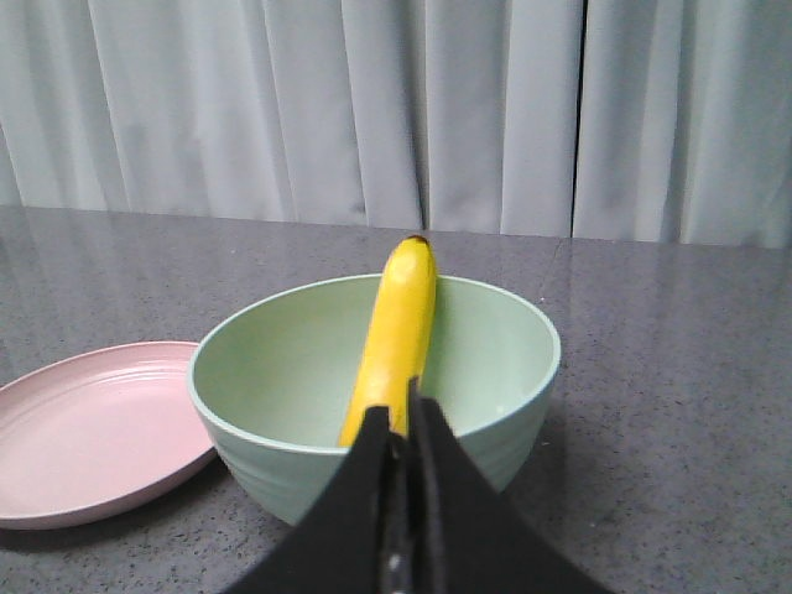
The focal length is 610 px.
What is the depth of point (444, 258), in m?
0.735
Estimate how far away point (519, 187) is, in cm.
77.5
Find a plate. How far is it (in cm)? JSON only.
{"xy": [103, 432], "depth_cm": 43.5}
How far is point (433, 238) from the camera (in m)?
0.807
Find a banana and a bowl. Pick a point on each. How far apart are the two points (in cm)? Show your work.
Banana: at (400, 327), depth ≈ 37.5 cm
Bowl: at (274, 371), depth ≈ 39.3 cm
Gap across the image ≈ 8.7 cm
Depth gap = 39.3 - 37.5 = 1.8 cm
Distance = √(gap across the image² + depth gap²) = √(8.7² + 1.8²) = 8.9 cm
